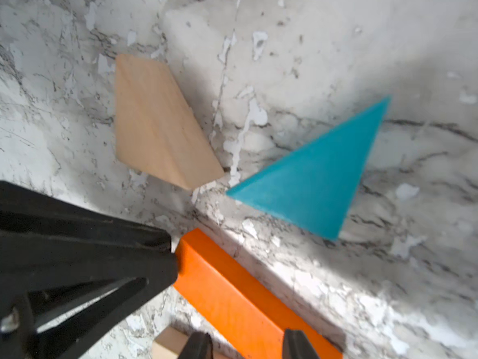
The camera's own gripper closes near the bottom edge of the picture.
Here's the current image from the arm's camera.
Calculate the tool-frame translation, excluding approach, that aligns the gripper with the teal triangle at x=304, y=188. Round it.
right: 2 centimetres and up: 5 centimetres
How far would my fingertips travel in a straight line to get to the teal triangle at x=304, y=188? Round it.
6 centimetres
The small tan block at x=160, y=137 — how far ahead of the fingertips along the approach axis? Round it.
4 centimetres
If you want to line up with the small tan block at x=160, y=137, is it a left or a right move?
left
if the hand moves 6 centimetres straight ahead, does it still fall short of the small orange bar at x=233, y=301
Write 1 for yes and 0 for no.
0
